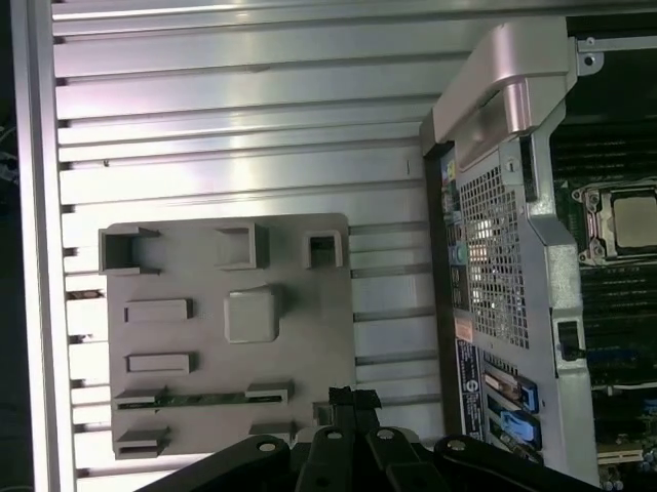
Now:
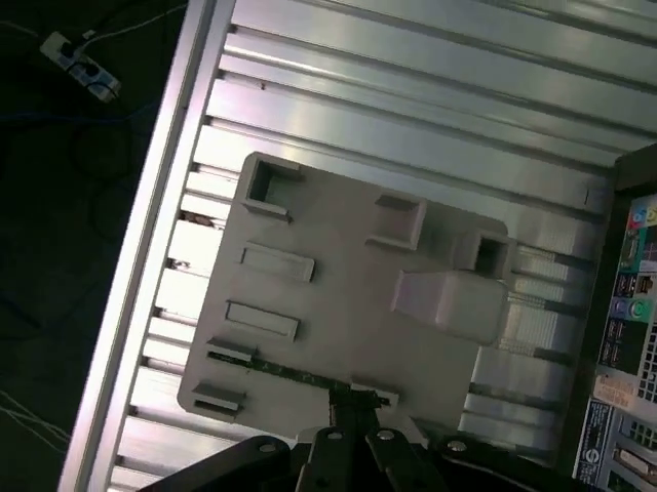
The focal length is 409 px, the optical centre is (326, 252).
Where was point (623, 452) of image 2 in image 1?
[486, 376]
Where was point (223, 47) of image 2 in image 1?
[58, 143]
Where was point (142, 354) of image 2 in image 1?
[73, 423]
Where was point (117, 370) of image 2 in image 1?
[56, 443]
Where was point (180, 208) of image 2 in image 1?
[66, 291]
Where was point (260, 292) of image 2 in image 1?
[152, 340]
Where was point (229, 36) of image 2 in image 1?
[61, 131]
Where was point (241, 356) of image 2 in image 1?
[147, 399]
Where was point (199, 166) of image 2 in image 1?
[73, 249]
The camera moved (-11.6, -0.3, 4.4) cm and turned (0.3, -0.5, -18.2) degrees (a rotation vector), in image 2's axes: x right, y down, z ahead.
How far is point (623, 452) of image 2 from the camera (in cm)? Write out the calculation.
Same point in image 1: (486, 376)
Lens distortion: small
Without the rotation = (486, 376) rotated by (-0.3, 0.5, 18.2) degrees = (443, 423)
Disparity in x = 443 - 623 = -180 px
Pixels from centre = 443 - 326 = 117 px
Depth = (focal length * move right - pixels from centre * move ahead) / disparity = (409 * (-11.6) - 117 * 4.4) / (-180) = (-4744.4 - 514.8) / (-180) = -5259.2 / (-180) = 29.2 cm
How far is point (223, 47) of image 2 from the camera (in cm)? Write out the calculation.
Same point in image 1: (58, 143)
Lens distortion: small
Without the rotation = (58, 143) rotated by (-0.3, 0.5, 18.2) degrees = (110, 69)
Disparity in x = 110 - 223 = -113 px
Pixels from centre = 110 - 326 = -216 px
Depth = (focal length * move right - pixels from centre * move ahead) / disparity = (409 * (-11.6) - (-216) * 4.4) / (-113) = (-4744.4 - (-950.4)) / (-113) = -3794 / (-113) = 33.6 cm
